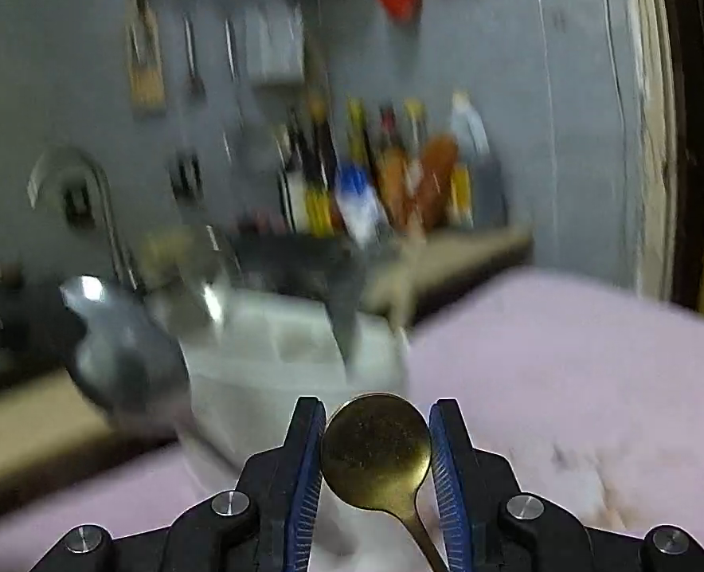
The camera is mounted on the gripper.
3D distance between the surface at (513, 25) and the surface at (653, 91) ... 27.2 centimeters
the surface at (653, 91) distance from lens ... 61.8 centimeters
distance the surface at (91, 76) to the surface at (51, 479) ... 73.9 centimeters
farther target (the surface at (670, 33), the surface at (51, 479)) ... The surface at (670, 33)
